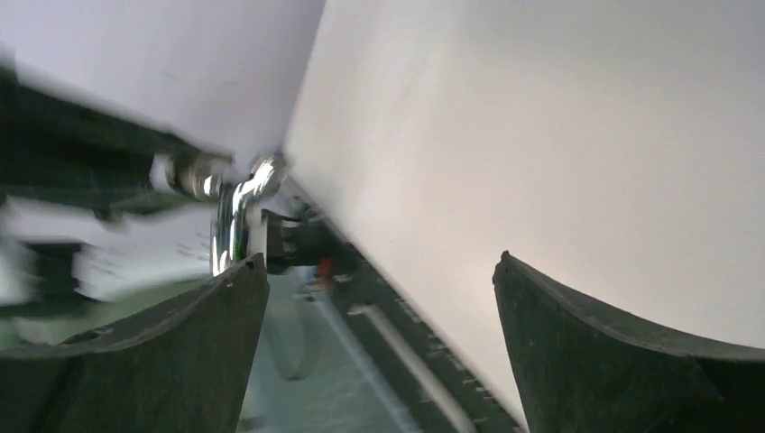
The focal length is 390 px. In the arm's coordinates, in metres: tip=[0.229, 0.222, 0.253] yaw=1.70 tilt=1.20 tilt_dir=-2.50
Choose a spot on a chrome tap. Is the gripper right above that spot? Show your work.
Chrome tap: at (239, 212)
Going straight down, the gripper lands at: (629, 249)
Gap right in the image ≈ -0.095 m
Gap up in the image ≈ 0.022 m
Image right, in the arm's axes = (cos(yaw), sin(yaw)) = (cos(1.70), sin(1.70)) = (-0.129, 0.992)
Image up, in the arm's axes = (-sin(yaw), cos(yaw)) = (-0.992, -0.129)
Move = gap right × image right + gap up × image up = -0.095 × (-0.129, 0.992) + 0.022 × (-0.992, -0.129) = (-0.010, -0.097) m
Goal = tip + move = (0.229, 0.222) + (-0.010, -0.097) = (0.219, 0.125) m
Distance to move = √((-0.010)² + (-0.097)²) = 0.098 m
Lined up (within 0.02 m)? 0.098 ≥ 0.02, so no
